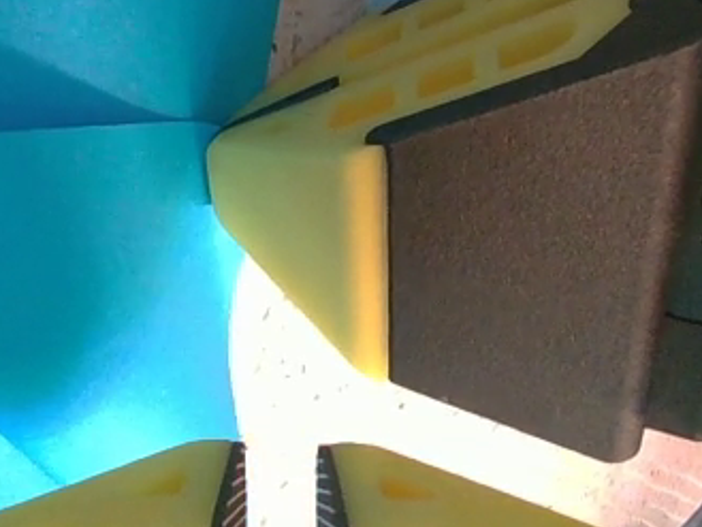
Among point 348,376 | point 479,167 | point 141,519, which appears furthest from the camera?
point 348,376

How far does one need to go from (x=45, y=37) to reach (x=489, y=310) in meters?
0.07

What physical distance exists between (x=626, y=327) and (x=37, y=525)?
70 millimetres

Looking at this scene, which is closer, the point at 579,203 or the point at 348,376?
the point at 579,203

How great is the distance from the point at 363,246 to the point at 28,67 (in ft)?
0.16

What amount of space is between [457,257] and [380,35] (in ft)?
0.15

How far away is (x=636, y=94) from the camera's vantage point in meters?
0.09

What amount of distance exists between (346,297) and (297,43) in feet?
0.16

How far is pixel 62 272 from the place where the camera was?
0.11 m

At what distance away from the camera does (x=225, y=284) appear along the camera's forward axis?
0.460 ft

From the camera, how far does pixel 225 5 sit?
0.396 ft

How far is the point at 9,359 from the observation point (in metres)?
0.11

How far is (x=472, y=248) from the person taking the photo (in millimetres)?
102

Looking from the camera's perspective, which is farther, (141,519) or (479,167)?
(479,167)

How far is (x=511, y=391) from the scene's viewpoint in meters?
0.11

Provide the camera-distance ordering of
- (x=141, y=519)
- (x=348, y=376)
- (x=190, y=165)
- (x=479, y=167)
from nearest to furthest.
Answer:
(x=141, y=519) → (x=479, y=167) → (x=190, y=165) → (x=348, y=376)

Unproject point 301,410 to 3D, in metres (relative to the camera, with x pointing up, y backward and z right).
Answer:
(-0.029, -0.171, -0.010)

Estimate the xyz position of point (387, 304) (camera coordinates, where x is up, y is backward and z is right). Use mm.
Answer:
(-5, -109, 4)

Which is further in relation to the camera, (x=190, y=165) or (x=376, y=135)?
(x=190, y=165)

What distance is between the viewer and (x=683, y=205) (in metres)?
0.10

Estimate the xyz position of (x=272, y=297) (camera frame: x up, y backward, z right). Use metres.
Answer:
(-0.006, -0.152, -0.015)

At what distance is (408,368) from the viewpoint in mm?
114
